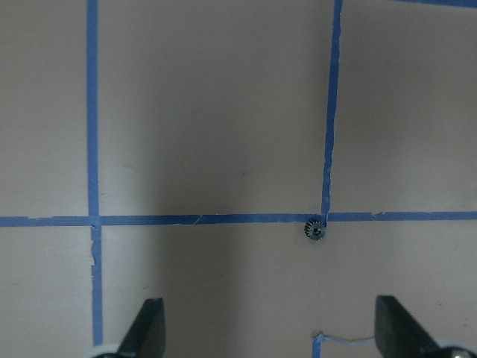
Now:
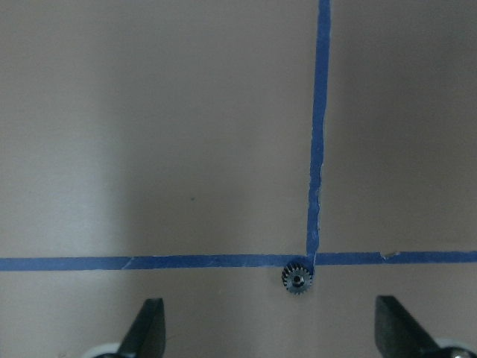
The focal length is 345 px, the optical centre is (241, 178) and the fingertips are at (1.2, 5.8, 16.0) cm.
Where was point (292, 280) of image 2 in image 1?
[312, 230]
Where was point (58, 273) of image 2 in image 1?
[148, 227]
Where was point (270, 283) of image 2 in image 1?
[296, 234]
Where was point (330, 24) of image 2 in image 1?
[339, 54]
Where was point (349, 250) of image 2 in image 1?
[350, 210]
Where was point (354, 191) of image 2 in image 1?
[354, 169]
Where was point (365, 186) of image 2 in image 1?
[362, 165]
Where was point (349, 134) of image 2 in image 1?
[351, 130]
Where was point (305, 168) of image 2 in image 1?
[321, 153]
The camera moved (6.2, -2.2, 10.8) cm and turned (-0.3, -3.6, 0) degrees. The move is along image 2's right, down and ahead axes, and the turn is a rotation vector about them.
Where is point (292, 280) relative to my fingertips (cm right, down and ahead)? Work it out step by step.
Match in image 1: (312, 230)
Lens distortion: small
Corrected for the turn = (312, 230) rotated by (0.3, 3.6, 0) degrees = (335, 229)
Disparity in y = 229 − 280 = -51 px
Pixels from centre = 229 − 178 = 51 px
Depth = (focal length × move down − pixels from centre × move ahead) ÷ disparity = (345 × (-2.2) − 51 × 10.8) ÷ (-51) = (-759 − 550.8) ÷ (-51) = -1309.8 ÷ (-51) = 25.7 cm
Right of the camera = (x − centre x) × depth ÷ focal length = (292 − 241) × 25.7 ÷ 345 = 3.8 cm
Down from the camera = (y − centre y) × depth ÷ focal length = (280 − 178) × 25.7 ÷ 345 = 7.6 cm
From the fingertips = (right, down, depth) − fingertips = (3.8, 7.6, 25.7) − (1.2, 5.8, 16.0) = (2.6, 1.8, 9.7) cm
Is that point where the fingertips would close? no
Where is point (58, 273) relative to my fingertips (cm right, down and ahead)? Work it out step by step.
Match in image 1: (148, 227)
Lens distortion: small
Corrected for the turn = (148, 227) rotated by (0.3, 3.6, 0) degrees = (171, 224)
Disparity in x = 171 − 58 = 113 px
Pixels from centre = 171 − 241 = -70 px
Depth = (focal length × move right − pixels from centre × move ahead) ÷ disparity = (345 × 6.2 − (-70) × 10.8) ÷ 113 = (2139 − (-756)) ÷ 113 = 2895 ÷ 113 = 25.6 cm
Right of the camera = (x − centre x) × depth ÷ focal length = (58 − 241) × 25.6 ÷ 345 = -13.6 cm
Down from the camera = (y − centre y) × depth ÷ focal length = (273 − 178) × 25.6 ÷ 345 = 7.0 cm
From the fingertips = (right, down, depth) − fingertips = (-13.6, 7.0, 25.6) − (1.2, 5.8, 16.0) = (-14.8, 1.2, 9.6) cm
Is that point where the fingertips would close? no
